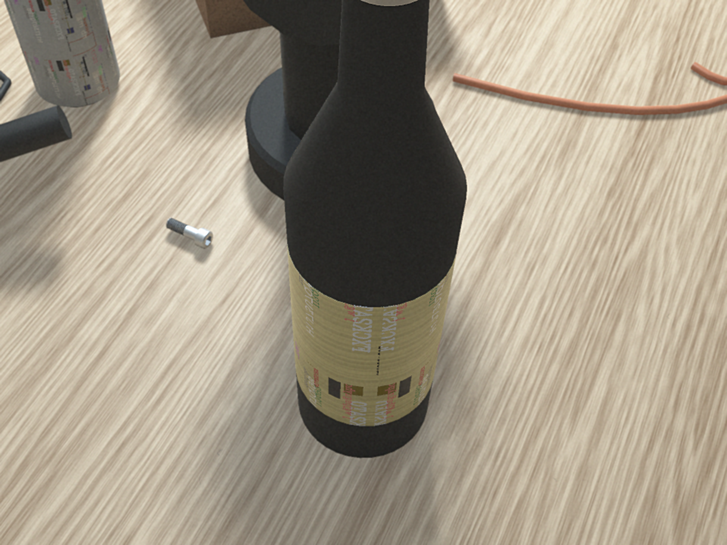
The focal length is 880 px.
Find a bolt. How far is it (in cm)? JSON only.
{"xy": [191, 232], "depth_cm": 56.8}
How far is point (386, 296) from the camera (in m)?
0.36
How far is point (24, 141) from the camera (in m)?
0.54
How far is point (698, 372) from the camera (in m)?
0.53
